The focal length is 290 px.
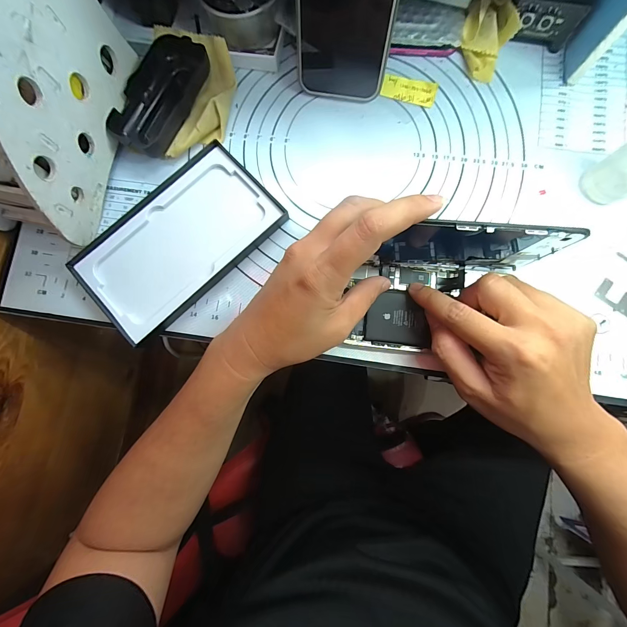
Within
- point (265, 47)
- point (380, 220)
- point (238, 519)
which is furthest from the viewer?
point (238, 519)

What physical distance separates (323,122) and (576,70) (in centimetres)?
22.2

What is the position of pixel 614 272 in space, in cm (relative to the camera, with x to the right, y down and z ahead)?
(25.3, -3.5, 24.6)

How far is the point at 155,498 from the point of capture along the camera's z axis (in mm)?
231

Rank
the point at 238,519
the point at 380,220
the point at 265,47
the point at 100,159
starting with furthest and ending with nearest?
1. the point at 238,519
2. the point at 265,47
3. the point at 100,159
4. the point at 380,220

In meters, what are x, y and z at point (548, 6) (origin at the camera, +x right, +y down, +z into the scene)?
(0.194, -0.254, 0.242)

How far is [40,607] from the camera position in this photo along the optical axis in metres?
0.20

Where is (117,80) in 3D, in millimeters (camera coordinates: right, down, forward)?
(-171, -203, 255)

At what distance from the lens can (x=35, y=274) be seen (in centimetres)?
25.9

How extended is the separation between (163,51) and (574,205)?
0.39 m

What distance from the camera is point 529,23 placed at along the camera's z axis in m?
0.25

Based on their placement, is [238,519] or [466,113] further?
[238,519]

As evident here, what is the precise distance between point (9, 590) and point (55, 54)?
0.51 metres

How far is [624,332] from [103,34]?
48.4 cm

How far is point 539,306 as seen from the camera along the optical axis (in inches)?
7.47

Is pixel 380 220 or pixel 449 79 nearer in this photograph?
pixel 380 220

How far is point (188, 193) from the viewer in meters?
0.27

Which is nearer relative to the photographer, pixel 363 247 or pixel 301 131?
pixel 363 247

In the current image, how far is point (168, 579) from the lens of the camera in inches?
10.19

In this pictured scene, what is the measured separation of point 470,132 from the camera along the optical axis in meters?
0.27

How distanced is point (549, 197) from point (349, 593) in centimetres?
37.7

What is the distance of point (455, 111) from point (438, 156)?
4.8 centimetres

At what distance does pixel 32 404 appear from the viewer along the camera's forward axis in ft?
1.02
